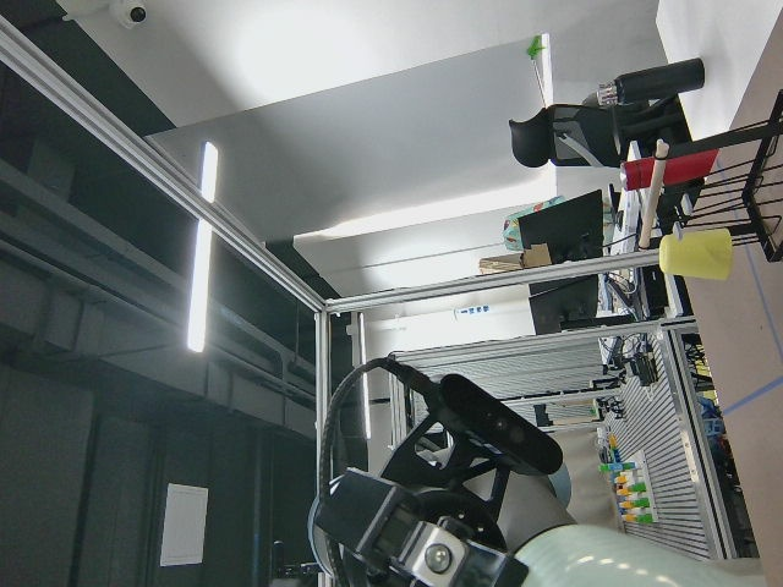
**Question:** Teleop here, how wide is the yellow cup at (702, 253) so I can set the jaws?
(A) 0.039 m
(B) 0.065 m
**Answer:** (B)

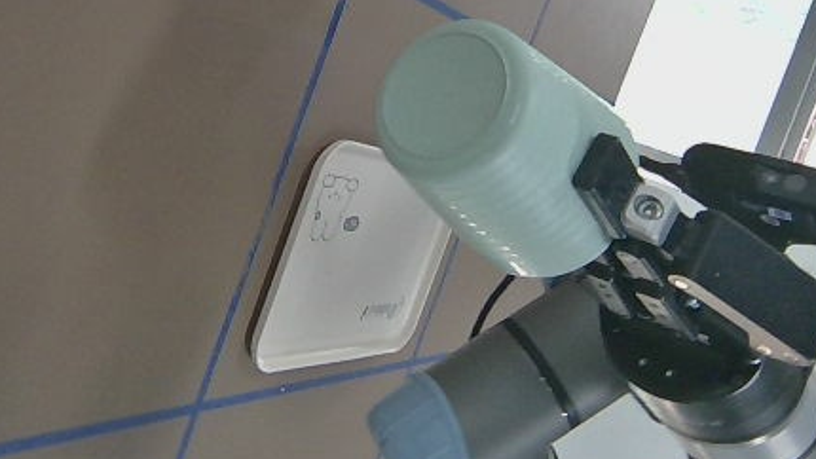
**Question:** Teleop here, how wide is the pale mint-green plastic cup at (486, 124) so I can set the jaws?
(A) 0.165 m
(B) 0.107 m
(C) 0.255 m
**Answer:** (B)

